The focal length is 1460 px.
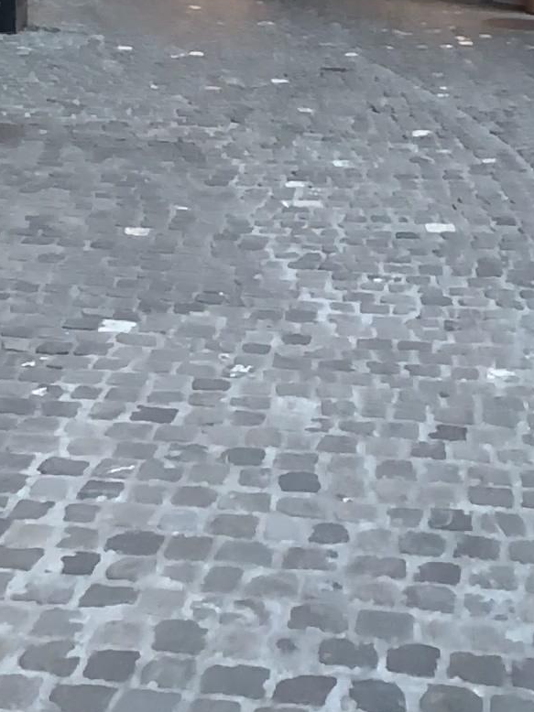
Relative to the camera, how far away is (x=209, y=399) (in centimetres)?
349

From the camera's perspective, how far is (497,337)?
4.04 meters

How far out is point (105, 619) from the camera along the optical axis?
2.52 metres

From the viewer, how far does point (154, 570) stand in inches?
106

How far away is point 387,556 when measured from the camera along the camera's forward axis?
277cm

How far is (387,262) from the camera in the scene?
4705 millimetres

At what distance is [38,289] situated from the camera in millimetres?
4265
